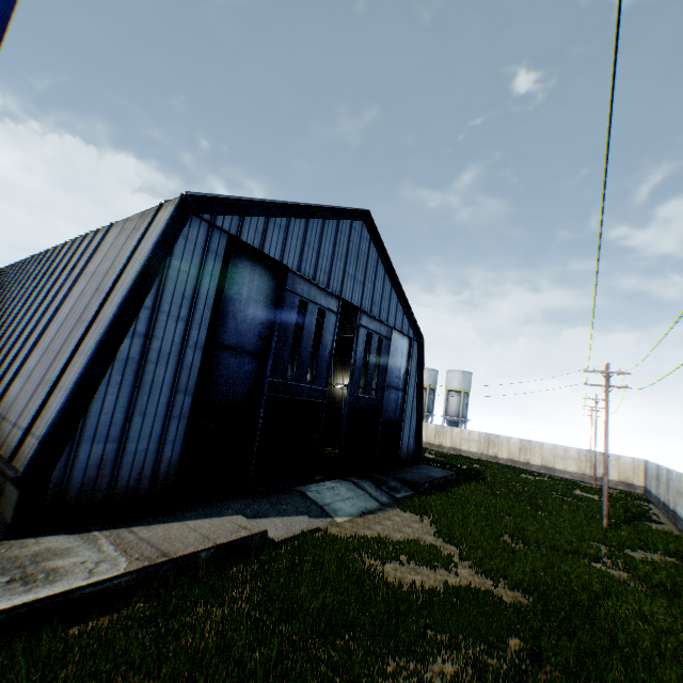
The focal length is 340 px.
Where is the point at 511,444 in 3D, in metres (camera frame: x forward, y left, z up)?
(44.03, -21.95, -13.28)

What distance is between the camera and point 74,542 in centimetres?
886

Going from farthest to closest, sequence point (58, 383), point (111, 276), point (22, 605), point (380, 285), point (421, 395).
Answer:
point (421, 395)
point (380, 285)
point (111, 276)
point (58, 383)
point (22, 605)

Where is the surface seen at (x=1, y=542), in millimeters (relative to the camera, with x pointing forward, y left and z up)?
(8359, 8320, -4924)

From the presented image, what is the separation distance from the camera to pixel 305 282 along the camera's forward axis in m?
17.7

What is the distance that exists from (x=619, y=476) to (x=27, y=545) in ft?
161

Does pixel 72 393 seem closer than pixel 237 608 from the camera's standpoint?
No

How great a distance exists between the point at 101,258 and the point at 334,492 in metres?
15.1

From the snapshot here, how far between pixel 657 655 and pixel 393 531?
28.1ft

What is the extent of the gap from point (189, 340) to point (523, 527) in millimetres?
18124

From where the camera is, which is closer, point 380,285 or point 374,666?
point 374,666

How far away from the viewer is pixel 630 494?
3369 cm

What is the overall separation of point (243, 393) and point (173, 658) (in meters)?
9.97

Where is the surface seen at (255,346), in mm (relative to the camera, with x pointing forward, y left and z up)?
(15938, 4009, -224)

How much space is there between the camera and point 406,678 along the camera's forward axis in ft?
22.5

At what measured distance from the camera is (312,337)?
18.2 metres

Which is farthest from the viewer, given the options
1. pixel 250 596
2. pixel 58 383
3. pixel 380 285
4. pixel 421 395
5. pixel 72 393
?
pixel 421 395

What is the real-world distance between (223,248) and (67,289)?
23.4 ft

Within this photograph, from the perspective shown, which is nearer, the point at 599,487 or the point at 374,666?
the point at 374,666

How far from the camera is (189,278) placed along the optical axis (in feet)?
41.6

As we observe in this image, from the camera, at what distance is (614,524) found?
2130cm

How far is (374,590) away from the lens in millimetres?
9383

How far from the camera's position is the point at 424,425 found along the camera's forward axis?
51.0 meters
